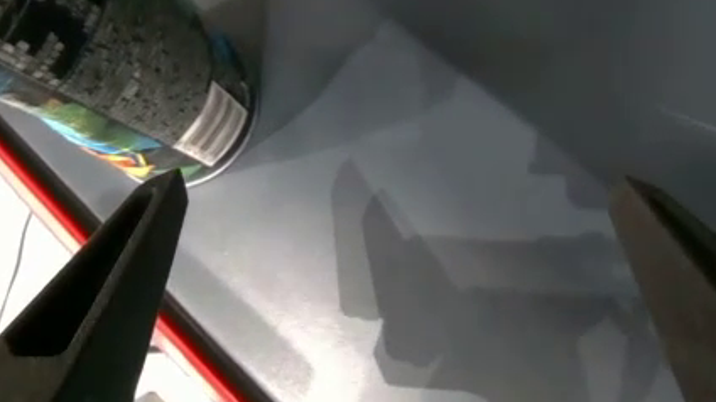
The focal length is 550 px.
Which one is farther, camera-wise: the point at <588, 217> or the point at <142, 39>?
(A) the point at <142, 39> (B) the point at <588, 217>
(B)
What distance separates the point at <142, 39> from the point at <340, 98>?
(A) 11.4 cm (B) 8.0 cm
(A)
From where this photo was taken, how far away is the point at <585, 12>?
(A) 22.7 cm (B) 88.0 cm (C) 11.5 cm (D) 44.7 cm
(A)
how far away is the point at <289, 254> from the camera in this shot
(A) 22.8 cm (B) 46.4 cm
(A)
Can you estimate how far the point at <585, 12> is from the point at <532, 186>?
(A) 4.1 cm (B) 7.6 cm
(B)
